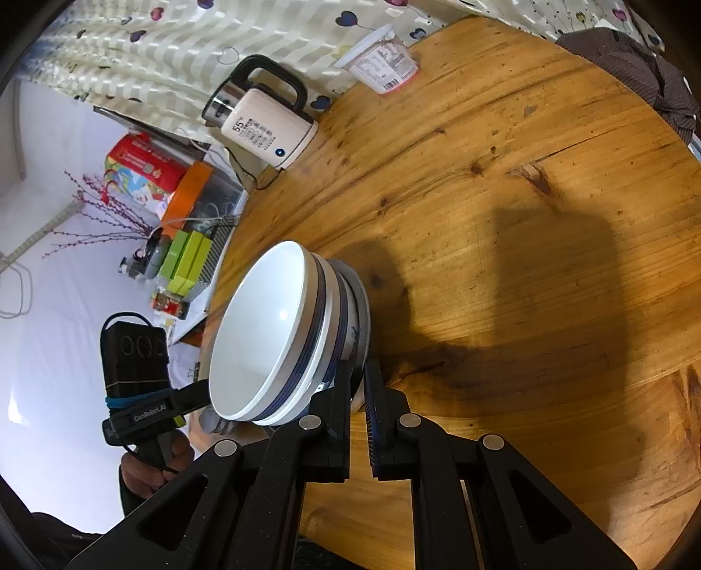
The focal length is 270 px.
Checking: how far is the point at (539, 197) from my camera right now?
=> 12.2 cm
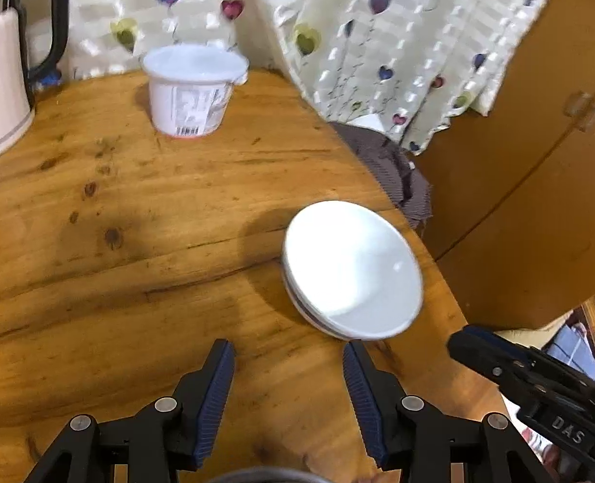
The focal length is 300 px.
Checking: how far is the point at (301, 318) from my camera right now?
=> 23.4 cm
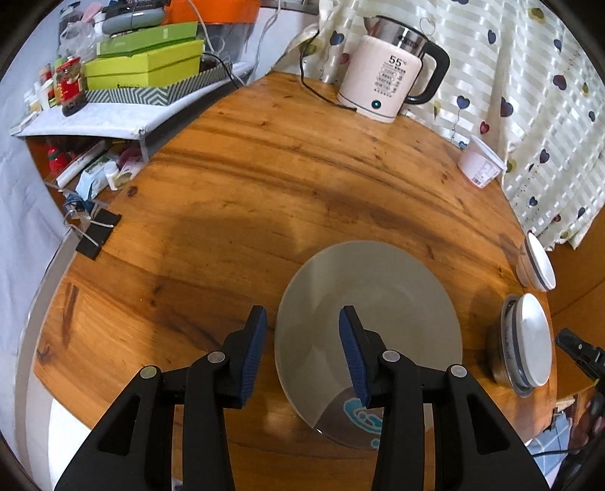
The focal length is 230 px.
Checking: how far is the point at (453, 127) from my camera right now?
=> 54.0 cm
